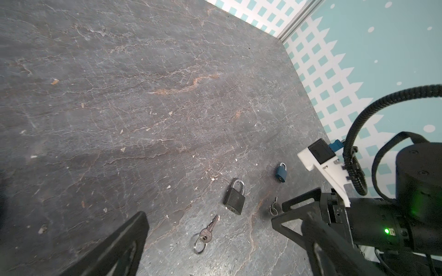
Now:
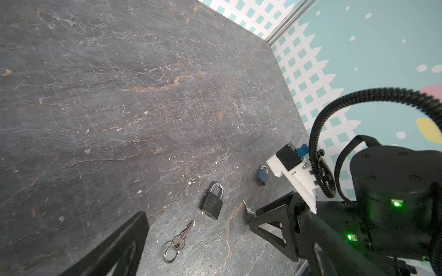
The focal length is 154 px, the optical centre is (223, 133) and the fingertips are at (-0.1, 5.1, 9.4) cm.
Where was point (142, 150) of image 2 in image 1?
[168, 148]
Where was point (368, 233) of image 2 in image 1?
[408, 227]
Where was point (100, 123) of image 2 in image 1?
[132, 123]
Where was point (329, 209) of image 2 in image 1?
[363, 204]
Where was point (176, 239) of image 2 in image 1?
[204, 232]
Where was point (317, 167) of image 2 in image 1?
[350, 162]
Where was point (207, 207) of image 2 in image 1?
[230, 202]
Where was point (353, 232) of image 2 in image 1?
[390, 226]
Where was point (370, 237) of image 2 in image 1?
[410, 232]
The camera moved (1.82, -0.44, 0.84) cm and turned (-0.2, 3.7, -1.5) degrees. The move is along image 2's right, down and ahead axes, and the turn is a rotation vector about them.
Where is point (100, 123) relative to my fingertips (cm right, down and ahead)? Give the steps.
In image 1: (132, 123)
Lens distortion: small
Corrected for the turn = (132, 123) rotated by (0.2, -3.7, 1.5) degrees = (118, 119)
Parallax in x = 118 - 100 = 18 px
Pixels from centre = 118 - 223 = -105 px
Depth = (focal length * move right - pixels from centre * move ahead) / parallax = (154 * 1.82 - (-105) * 0.84) / 18 = (280.28 - (-88.2)) / 18 = 368.48 / 18 = 20.5 cm
Right of the camera = (x - centre x) * depth / focal length = (100 - 223) * 20.5 / 154 = -16.4 cm
Down from the camera = (y - centre y) * depth / focal length = (123 - 133) * 20.5 / 154 = -1.3 cm
Offset = (right, down, depth) - fingertips = (-16.4, -1.3, 20.5) - (-0.1, 5.1, 9.4) = (-16.3, -6.4, 11.1) cm
Is that point where the fingertips would close? no
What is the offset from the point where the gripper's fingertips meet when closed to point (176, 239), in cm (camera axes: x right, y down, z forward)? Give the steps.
In image 1: (204, 232)
Lens distortion: small
Corrected for the turn = (204, 232) rotated by (0.2, -3.7, 1.5) degrees = (191, 232)
Parallax in x = 191 - 176 = 15 px
Pixels from centre = 191 - 223 = -32 px
Depth = (focal length * move right - pixels from centre * move ahead) / parallax = (154 * 1.82 - (-32) * 0.84) / 15 = (280.28 - (-26.88)) / 15 = 307.16 / 15 = 20.5 cm
Right of the camera ~ -6.3 cm
Down from the camera ~ 13.2 cm
Offset = (right, down, depth) - fingertips = (-6.3, 13.2, 20.5) - (-0.1, 5.1, 9.4) = (-6.2, 8.1, 11.1) cm
Is that point where the fingertips would close? no
